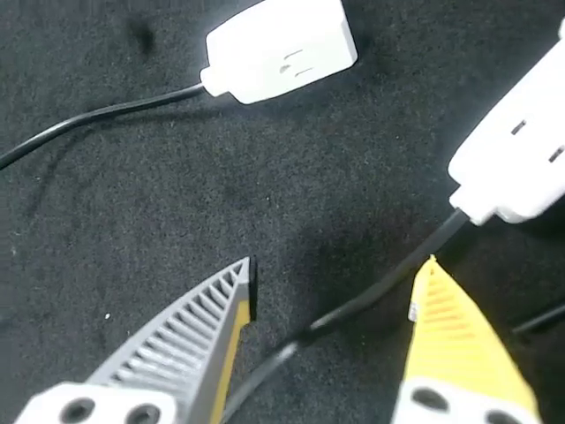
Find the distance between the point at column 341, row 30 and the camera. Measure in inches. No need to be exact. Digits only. 5
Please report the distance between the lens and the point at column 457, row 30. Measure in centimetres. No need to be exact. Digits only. 14
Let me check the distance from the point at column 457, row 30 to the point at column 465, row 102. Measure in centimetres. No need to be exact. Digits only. 3
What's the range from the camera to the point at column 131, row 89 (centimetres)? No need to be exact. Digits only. 18
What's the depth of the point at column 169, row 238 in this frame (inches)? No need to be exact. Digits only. 7
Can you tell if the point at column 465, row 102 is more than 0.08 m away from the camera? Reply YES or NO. YES
